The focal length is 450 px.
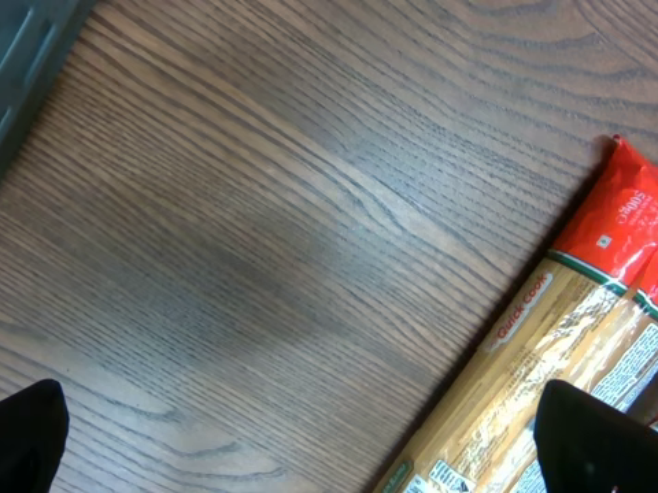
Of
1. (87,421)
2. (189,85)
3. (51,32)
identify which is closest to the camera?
(51,32)

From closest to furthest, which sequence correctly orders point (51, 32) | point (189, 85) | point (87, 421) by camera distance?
1. point (51, 32)
2. point (189, 85)
3. point (87, 421)

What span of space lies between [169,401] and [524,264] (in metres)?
0.209

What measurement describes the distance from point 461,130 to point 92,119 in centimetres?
18.6

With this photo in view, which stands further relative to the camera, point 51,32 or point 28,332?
point 28,332

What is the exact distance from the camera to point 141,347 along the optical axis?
9.14 inches

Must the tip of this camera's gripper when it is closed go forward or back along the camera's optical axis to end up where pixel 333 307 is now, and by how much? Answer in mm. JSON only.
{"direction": "forward", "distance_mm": 146}

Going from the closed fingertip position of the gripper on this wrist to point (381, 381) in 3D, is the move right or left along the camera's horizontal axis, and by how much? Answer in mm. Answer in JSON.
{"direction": "right", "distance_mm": 37}

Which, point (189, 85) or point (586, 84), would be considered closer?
point (189, 85)

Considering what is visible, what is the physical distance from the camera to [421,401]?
0.840ft

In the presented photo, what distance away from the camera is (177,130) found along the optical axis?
0.217 m

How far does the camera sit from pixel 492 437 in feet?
0.749

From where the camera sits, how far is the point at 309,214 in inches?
9.11

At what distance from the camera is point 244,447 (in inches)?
9.78

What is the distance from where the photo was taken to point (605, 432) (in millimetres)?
74

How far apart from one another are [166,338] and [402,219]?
14.1 cm

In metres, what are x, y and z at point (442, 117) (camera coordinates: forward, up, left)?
(0.232, 0.066, -0.057)

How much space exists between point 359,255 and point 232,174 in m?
0.079

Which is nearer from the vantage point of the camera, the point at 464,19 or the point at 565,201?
the point at 464,19

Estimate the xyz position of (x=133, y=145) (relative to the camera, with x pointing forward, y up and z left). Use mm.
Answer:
(215, 50, 98)

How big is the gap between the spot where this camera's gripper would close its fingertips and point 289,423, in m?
0.169

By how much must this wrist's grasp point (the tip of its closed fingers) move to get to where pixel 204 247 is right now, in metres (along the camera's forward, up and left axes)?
(0.133, 0.034, 0.056)

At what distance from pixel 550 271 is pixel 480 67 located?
10.9 cm

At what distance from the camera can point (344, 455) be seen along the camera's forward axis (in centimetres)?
25.6

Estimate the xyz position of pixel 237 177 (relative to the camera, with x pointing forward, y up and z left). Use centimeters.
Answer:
(22.4, 3.5, 4.7)

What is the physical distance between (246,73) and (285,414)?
18.3 cm

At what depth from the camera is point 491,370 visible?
0.233m
